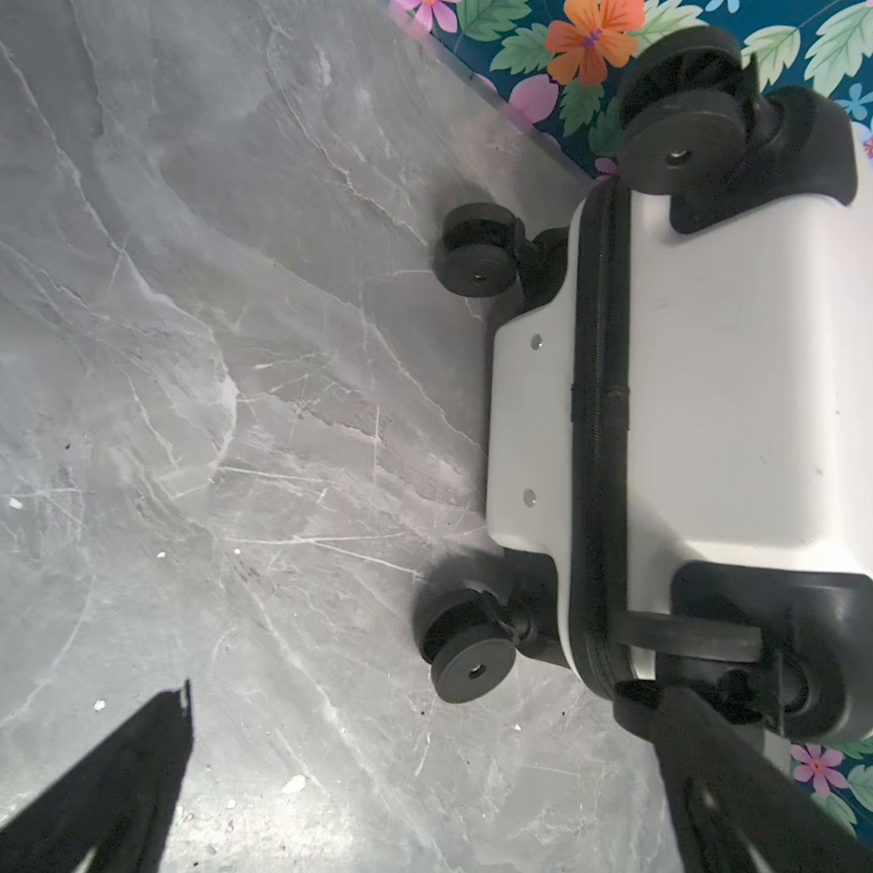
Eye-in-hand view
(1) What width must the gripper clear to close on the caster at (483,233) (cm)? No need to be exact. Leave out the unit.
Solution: 6
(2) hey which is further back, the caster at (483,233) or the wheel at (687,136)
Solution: caster
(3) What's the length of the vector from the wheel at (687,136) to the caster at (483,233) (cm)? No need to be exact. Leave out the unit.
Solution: 16
